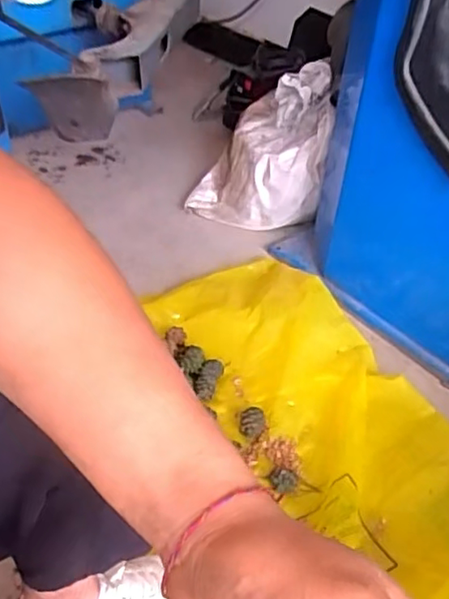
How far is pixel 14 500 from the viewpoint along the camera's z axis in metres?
0.369

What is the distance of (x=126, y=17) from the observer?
1.432 metres

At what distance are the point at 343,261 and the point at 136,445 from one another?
1.106 meters

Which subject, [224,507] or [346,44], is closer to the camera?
[224,507]

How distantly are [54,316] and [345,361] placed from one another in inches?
33.37

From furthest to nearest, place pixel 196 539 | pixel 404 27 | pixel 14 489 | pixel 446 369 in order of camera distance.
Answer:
pixel 446 369, pixel 404 27, pixel 14 489, pixel 196 539

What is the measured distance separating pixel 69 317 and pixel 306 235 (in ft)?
3.886

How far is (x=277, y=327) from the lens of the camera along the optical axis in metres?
1.071

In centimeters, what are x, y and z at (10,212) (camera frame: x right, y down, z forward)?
(-10.3, -4.0, 28.8)

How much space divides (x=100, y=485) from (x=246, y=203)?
120.0 cm

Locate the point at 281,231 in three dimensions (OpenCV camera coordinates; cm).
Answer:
(12.5, -14.1, 140.0)

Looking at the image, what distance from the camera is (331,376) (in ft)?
3.338

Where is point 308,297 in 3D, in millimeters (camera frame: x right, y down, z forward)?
(150, 6, 1106)

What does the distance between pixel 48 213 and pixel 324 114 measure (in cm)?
111.7

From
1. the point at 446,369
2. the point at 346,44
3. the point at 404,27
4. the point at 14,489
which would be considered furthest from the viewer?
the point at 346,44

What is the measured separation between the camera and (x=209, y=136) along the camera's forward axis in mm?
1761

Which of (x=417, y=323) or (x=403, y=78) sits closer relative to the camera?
(x=403, y=78)

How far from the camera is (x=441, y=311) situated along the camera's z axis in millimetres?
1098

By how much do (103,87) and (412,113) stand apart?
590 mm

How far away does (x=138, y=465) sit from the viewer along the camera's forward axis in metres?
0.234

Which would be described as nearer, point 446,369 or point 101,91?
point 446,369

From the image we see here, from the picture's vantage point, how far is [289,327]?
1058 millimetres

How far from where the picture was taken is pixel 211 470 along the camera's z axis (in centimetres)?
22.6
